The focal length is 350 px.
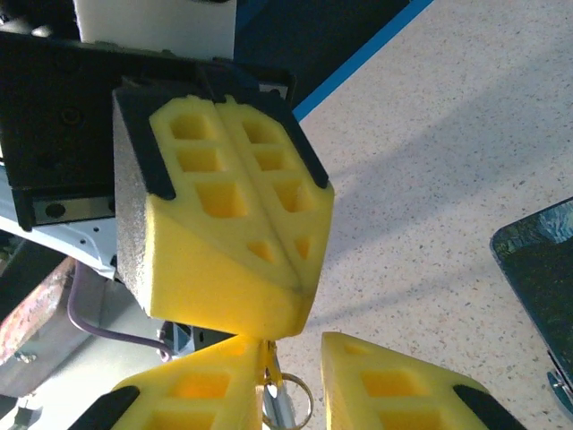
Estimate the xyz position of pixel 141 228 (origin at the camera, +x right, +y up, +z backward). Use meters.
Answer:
(-0.032, -0.002, -0.076)

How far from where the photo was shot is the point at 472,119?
1.292 feet

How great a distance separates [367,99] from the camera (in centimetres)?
55.1

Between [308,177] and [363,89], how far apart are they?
1.760 ft

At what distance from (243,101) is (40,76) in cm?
5.5

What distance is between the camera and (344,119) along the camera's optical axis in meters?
0.56

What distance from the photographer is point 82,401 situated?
573 mm

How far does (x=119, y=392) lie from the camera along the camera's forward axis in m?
0.06

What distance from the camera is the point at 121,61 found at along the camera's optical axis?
10.1 cm

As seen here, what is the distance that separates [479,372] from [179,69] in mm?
278

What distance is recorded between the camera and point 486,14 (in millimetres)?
484

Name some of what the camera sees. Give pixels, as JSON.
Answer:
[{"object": "thin wire ring", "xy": [300, 394]}]

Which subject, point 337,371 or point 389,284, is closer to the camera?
point 337,371

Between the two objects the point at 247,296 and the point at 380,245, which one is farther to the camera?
the point at 380,245

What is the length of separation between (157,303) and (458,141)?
39.5 centimetres

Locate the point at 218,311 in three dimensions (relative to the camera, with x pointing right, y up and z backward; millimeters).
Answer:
(-15, -21, -78)

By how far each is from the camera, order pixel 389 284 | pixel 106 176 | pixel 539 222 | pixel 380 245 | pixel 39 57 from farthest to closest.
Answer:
pixel 380 245, pixel 389 284, pixel 539 222, pixel 106 176, pixel 39 57

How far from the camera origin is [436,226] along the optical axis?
34.6 cm
